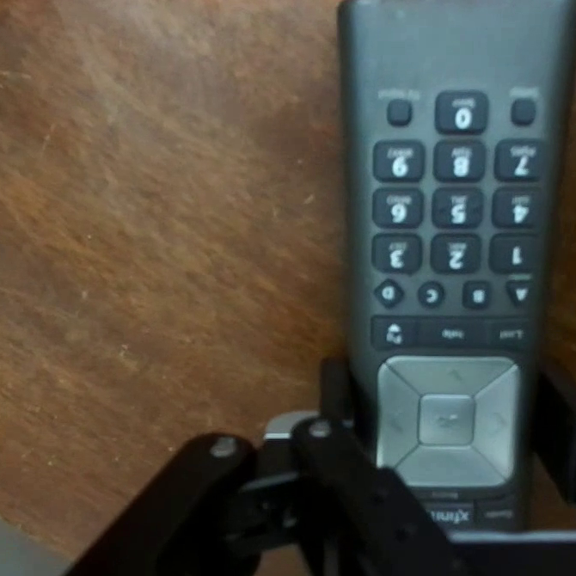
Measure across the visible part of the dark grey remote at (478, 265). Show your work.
Actual span ≈ 4.5 cm
Opposite edges: (350, 265), (548, 265)
Span in pixels = 548 - 350 = 198 px
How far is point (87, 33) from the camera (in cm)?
15.5
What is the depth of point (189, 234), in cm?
16.8
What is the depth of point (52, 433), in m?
0.186
